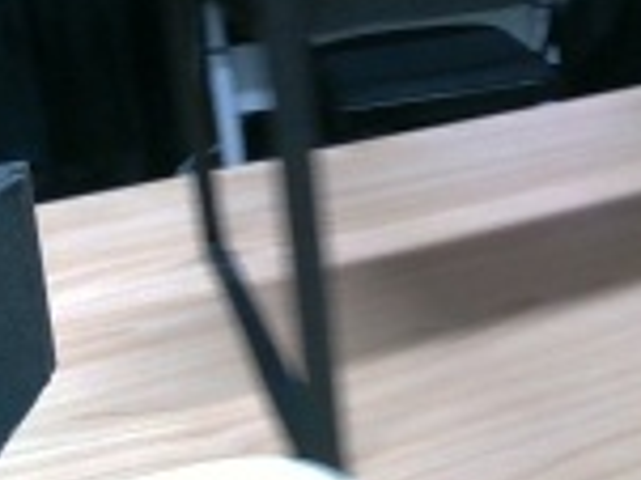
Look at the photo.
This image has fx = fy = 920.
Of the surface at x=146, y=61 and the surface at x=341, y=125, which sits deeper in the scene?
The surface at x=146, y=61, I'd say.
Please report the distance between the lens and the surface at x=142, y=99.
It's 2.14m away.
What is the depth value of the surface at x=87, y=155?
2.14m.
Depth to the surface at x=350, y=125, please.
1.40m.
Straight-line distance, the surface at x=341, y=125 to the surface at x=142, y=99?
Somewhere around 0.87m.
